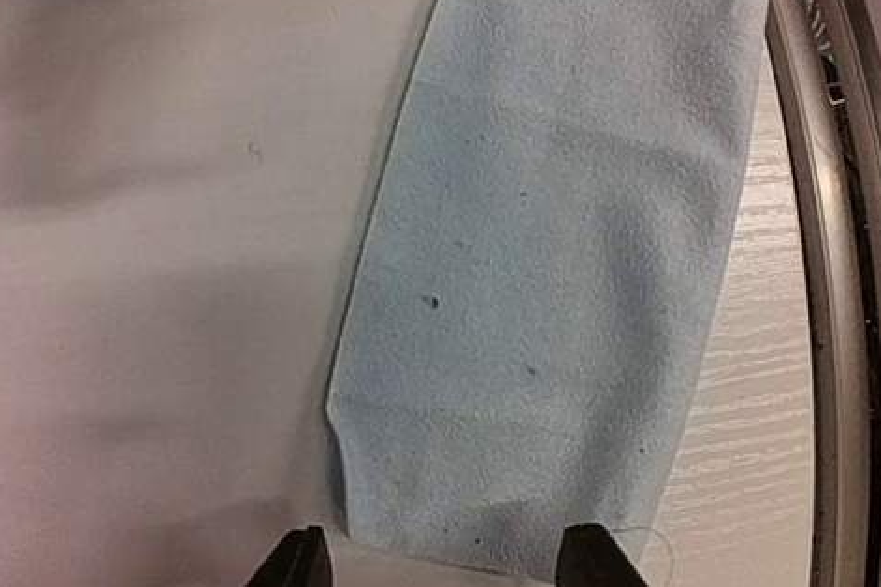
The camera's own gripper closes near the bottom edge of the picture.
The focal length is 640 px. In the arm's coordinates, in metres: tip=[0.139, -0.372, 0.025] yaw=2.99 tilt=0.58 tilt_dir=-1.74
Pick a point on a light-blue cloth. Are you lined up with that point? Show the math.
Light-blue cloth: pixel (548, 240)
Spot straight below the gripper: (441, 524)
Gap right in the image ~ 0.020 m
Gap up in the image ~ 0.055 m
Image right, in the arm's axes = (cos(yaw), sin(yaw)) = (cos(2.99), sin(2.99)) = (-0.989, 0.151)
Image up, in the arm's axes = (-sin(yaw), cos(yaw)) = (-0.151, -0.989)
Move = gap right * image right + gap up * image up = 0.020 * (-0.989, 0.151) + 0.055 * (-0.151, -0.989) = (-0.028, -0.051) m
Target = tip + move = (0.139, -0.372) + (-0.028, -0.051) = (0.111, -0.423) m
Length of the move = sqrt((-0.028)**2 + (-0.051)**2) = 0.058 m
Lined up (within 0.02 m)? 0.058 >= 0.02, so no
